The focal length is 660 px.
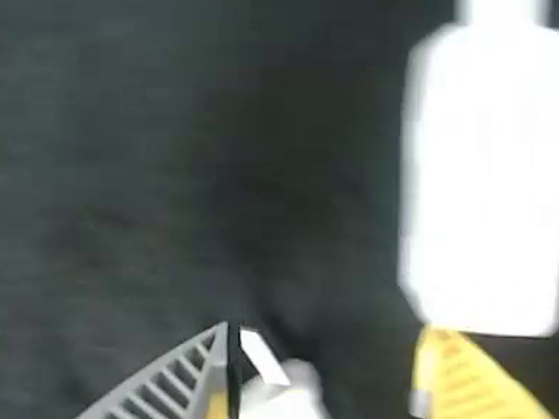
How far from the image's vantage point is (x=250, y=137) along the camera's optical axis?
13.3 centimetres

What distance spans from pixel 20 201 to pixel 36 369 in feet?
0.12

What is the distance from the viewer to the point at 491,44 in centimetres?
11.3

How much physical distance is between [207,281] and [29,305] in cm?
3.9

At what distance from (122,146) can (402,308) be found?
67 millimetres

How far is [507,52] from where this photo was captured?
0.11 metres

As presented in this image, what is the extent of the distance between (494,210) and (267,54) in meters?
0.05

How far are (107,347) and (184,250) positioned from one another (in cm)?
2.8

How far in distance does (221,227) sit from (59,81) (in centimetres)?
4.3

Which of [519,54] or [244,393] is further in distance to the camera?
[244,393]

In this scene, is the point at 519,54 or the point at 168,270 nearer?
the point at 519,54

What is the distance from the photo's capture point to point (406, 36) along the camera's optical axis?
12.9 cm

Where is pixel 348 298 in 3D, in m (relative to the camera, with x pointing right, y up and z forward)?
(0.015, -0.019, 0.138)

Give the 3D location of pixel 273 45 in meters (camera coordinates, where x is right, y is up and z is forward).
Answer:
(-0.001, 0.032, 0.130)

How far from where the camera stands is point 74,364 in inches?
5.61

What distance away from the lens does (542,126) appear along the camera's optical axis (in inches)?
4.47

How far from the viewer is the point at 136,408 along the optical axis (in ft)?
0.33

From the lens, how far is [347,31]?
129mm

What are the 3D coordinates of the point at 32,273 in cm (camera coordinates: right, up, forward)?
(-5.3, -1.4, 13.9)

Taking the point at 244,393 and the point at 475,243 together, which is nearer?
the point at 475,243

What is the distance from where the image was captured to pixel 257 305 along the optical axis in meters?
0.14
